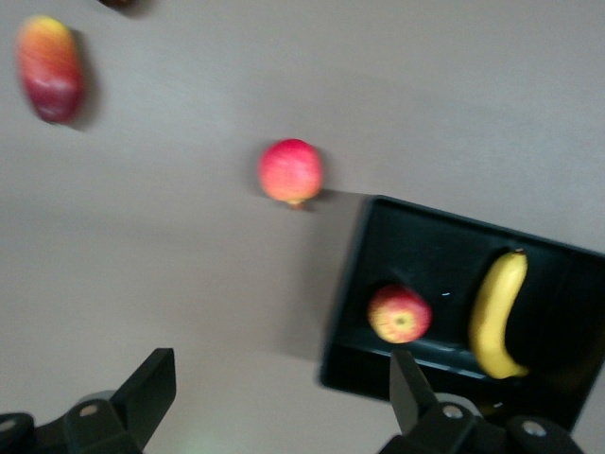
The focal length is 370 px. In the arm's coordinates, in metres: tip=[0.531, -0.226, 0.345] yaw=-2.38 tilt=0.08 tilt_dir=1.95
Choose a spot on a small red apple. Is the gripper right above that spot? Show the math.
Small red apple: pixel (400, 316)
Where the gripper would land: (306, 234)
Offset right in the picture ≈ 0.116 m
Offset up in the picture ≈ -0.094 m
Picture right, in the arm's axes = (cos(yaw), sin(yaw)) = (cos(-2.38), sin(-2.38)) = (-0.724, -0.690)
Picture up, in the arm's axes = (-sin(yaw), cos(yaw)) = (0.690, -0.724)
Move = offset right × picture right + offset up × picture up = 0.116 × (-0.724, -0.690) + (-0.094) × (0.690, -0.724) = (-0.149, -0.012) m
Target = tip + move = (0.531, -0.226) + (-0.149, -0.012) = (0.382, -0.238) m
Distance to move = √((-0.149)² + (-0.012)²) = 0.149 m
Lined up (within 0.02 m)? 0.149 ≥ 0.02, so no
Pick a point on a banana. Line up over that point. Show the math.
Banana: pixel (501, 286)
Where the gripper would land: (306, 234)
Offset right in the picture ≈ 0.251 m
Offset up in the picture ≈ -0.065 m
Picture right, in the arm's axes = (cos(yaw), sin(yaw)) = (cos(-2.38), sin(-2.38)) = (-0.724, -0.690)
Picture up, in the arm's axes = (-sin(yaw), cos(yaw)) = (0.690, -0.724)
Move = offset right × picture right + offset up × picture up = 0.251 × (-0.724, -0.690) + (-0.065) × (0.690, -0.724) = (-0.227, -0.126) m
Target = tip + move = (0.531, -0.226) + (-0.227, -0.126) = (0.304, -0.352) m
Distance to move = √((-0.227)² + (-0.126)²) = 0.260 m
Already lined up (within 0.02 m)? 0.260 ≥ 0.02, so no
